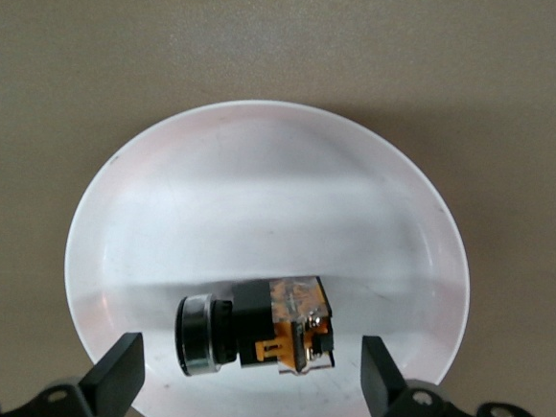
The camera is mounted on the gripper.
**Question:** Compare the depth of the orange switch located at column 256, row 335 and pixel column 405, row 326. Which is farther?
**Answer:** Pixel column 405, row 326

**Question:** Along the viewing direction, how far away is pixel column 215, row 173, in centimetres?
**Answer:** About 17.1 centimetres

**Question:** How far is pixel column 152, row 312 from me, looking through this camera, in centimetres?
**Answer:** About 19.7 centimetres

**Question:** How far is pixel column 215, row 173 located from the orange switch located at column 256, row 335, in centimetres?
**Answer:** About 7.4 centimetres

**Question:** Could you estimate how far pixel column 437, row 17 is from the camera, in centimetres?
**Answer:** About 14.5 centimetres

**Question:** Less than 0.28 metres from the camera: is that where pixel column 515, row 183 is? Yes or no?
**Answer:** Yes

